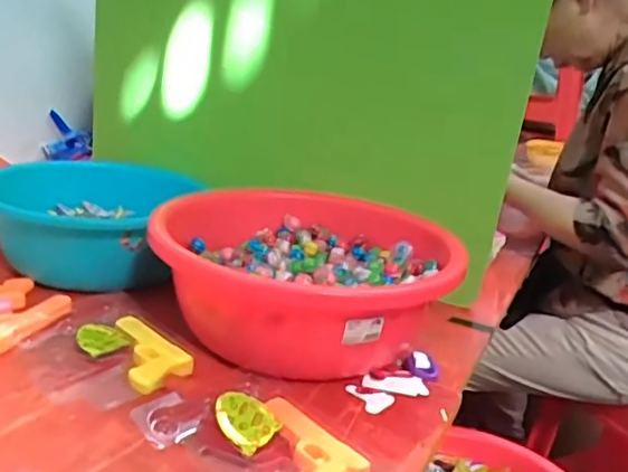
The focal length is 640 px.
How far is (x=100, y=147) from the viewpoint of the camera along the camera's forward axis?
99.6 centimetres

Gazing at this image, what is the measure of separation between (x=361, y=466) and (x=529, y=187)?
27.11 inches

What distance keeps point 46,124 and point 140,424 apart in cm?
98.6

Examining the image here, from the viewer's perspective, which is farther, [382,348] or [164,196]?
[164,196]

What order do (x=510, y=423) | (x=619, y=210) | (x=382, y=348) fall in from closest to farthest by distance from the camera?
(x=382, y=348) < (x=619, y=210) < (x=510, y=423)

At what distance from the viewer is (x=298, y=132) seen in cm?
103.6

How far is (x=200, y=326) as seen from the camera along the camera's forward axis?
24.02 inches

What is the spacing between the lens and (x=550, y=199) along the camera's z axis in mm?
1015

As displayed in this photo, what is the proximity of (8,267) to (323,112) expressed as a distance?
1.556 feet

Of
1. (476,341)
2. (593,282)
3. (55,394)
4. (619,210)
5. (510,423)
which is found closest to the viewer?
(55,394)

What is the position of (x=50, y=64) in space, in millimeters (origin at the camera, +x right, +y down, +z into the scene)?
(-498, -325, 1216)

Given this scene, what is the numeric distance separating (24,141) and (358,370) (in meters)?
1.035

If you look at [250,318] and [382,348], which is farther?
[382,348]

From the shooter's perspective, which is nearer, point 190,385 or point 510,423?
point 190,385

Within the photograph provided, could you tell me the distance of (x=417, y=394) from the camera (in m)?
0.602

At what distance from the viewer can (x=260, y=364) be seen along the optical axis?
590mm

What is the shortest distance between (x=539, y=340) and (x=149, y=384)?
709mm

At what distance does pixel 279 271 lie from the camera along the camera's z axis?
66.7 cm

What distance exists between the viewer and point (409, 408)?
0.581m

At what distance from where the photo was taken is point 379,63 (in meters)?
0.691

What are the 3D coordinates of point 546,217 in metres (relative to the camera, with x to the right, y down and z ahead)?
(0.369, -0.029, 1.017)

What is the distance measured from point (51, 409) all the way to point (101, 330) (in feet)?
0.364

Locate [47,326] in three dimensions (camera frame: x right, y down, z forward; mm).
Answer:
(-274, 93, 661)
